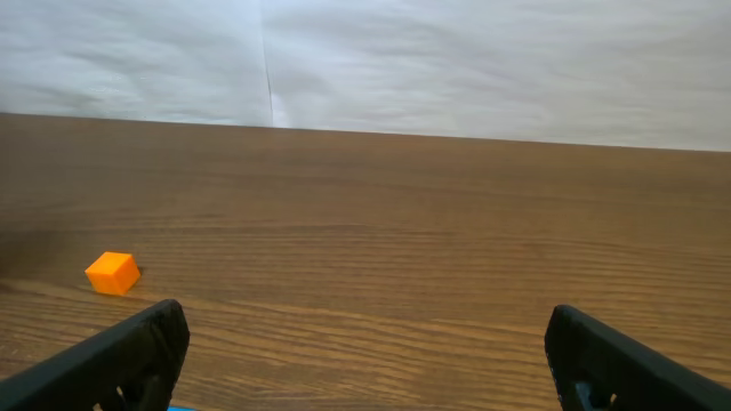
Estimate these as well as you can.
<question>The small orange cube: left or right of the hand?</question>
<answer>left</answer>
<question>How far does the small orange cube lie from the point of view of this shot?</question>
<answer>about 31.9 cm</answer>
